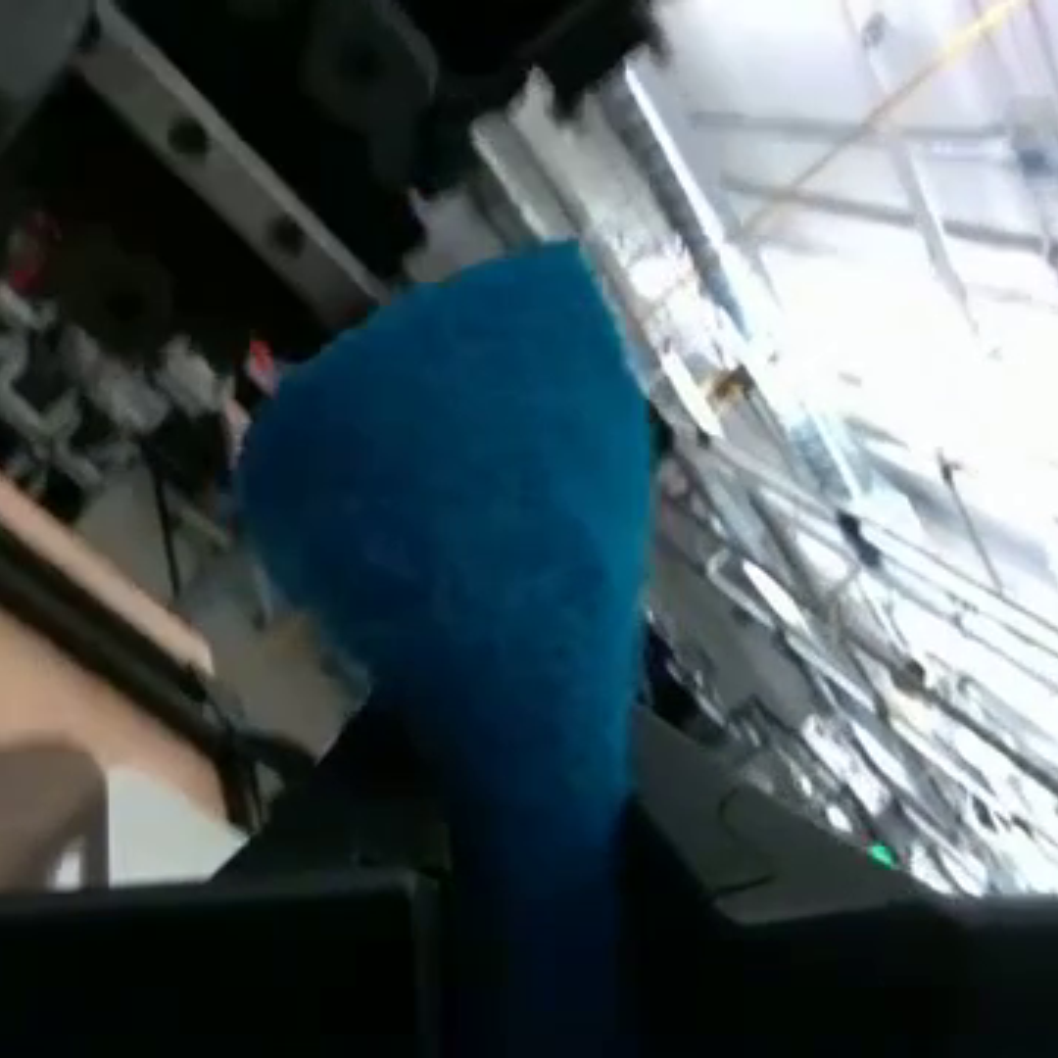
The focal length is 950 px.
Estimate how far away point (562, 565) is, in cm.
7.7
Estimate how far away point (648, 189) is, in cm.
451.6
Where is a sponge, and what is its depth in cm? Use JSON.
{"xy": [486, 530], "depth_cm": 7.7}
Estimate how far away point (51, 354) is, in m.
2.134
